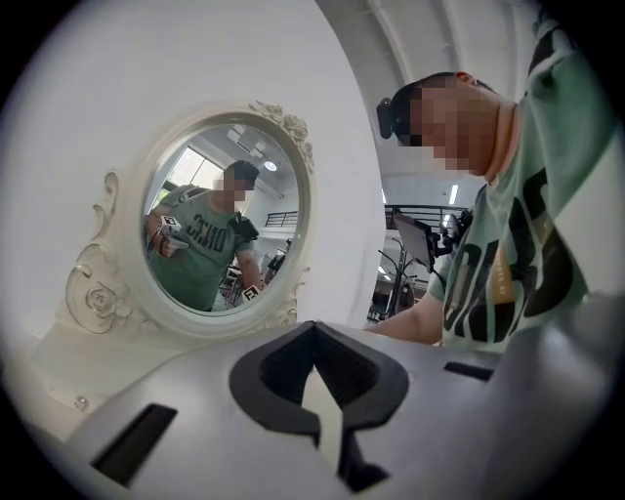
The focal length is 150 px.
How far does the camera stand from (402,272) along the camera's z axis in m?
1.025

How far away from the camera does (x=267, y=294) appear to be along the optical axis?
46.0cm

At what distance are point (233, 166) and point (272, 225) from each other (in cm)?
21.4

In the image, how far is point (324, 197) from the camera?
2.061 ft

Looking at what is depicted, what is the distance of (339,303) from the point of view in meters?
0.890

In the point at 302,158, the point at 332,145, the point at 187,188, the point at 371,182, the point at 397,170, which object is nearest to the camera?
the point at 187,188

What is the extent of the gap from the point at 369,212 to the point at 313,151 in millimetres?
836

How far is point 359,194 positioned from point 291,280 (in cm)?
79.9

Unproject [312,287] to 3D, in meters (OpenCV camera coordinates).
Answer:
(0.001, 0.168, 0.631)

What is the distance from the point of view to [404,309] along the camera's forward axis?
958mm

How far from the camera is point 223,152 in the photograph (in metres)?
0.307

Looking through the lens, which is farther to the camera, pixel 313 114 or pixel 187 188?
pixel 313 114

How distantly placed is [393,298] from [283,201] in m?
1.027

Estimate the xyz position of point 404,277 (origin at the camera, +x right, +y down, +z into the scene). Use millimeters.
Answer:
(715, 221, 1024)

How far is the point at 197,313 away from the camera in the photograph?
0.294m

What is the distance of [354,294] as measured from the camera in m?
1.115

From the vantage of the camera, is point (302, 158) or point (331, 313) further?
point (331, 313)

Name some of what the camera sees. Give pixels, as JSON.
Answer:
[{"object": "mirror", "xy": [220, 226]}]
